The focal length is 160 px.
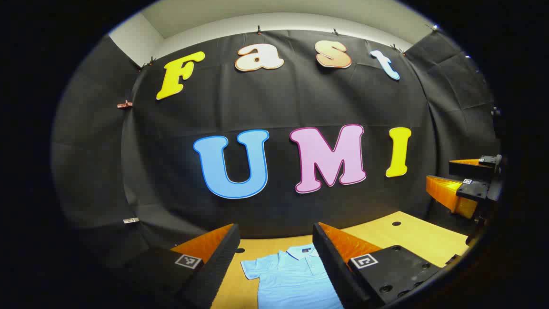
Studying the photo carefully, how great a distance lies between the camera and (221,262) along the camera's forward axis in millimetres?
80

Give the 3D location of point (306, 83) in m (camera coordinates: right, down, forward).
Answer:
(0.147, -0.371, 0.615)

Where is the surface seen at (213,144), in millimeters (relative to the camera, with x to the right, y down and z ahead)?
(-273, -54, 638)

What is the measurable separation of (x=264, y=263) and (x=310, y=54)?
3.741 feet

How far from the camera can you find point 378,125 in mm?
618

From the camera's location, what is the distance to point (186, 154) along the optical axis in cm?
63.0

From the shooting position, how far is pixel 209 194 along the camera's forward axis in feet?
2.111

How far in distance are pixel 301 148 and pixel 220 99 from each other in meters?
0.440

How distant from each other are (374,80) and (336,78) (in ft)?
0.786

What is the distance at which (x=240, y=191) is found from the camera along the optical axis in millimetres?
642

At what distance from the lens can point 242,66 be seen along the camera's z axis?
611 millimetres

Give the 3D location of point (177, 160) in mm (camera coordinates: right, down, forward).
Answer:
(-465, 32, 627)

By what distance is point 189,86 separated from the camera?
1.990 ft

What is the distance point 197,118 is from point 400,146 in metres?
1.039

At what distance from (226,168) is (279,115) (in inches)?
13.59

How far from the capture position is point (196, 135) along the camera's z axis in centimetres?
63.0

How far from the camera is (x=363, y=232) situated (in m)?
0.584

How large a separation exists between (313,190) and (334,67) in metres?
0.691
